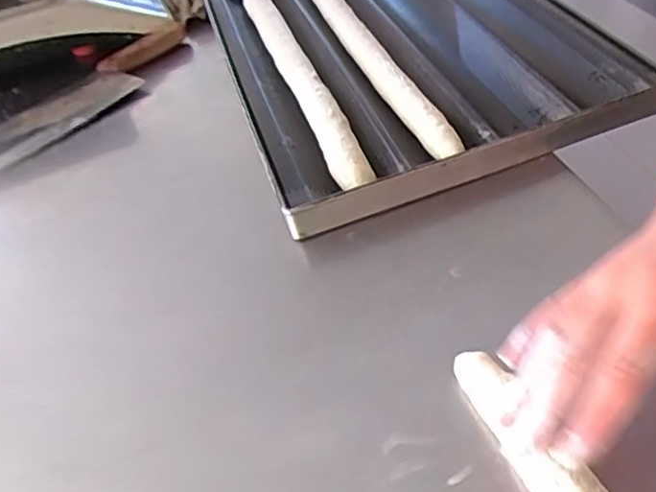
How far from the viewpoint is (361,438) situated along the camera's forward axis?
1.439 ft

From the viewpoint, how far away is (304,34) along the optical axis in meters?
0.856

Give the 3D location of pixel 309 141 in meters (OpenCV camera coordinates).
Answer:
(-0.014, -0.103, 0.663)

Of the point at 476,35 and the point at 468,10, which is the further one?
the point at 468,10

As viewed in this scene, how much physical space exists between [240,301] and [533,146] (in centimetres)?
28.8

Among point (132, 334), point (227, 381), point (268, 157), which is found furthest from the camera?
point (268, 157)

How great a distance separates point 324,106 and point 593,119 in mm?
269

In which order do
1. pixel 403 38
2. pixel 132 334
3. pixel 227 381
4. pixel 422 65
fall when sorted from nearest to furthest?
pixel 227 381
pixel 132 334
pixel 422 65
pixel 403 38

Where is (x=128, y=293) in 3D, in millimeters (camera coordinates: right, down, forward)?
(-152, 35, 591)

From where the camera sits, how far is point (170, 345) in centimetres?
54.0

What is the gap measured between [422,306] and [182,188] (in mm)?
313

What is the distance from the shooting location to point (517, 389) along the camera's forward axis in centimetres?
35.4

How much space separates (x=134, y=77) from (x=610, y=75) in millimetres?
581

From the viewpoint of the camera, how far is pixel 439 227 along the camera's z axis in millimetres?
573

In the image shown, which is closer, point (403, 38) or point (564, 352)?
point (564, 352)

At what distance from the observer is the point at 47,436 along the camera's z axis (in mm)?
503

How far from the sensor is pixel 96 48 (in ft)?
3.199

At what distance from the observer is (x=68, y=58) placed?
0.974 m

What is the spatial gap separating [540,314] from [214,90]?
1.906ft

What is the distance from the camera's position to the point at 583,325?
0.340m

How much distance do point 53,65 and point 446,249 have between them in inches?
26.58

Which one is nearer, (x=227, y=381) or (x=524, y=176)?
(x=227, y=381)

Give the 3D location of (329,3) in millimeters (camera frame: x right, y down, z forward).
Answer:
(5, -338, 925)
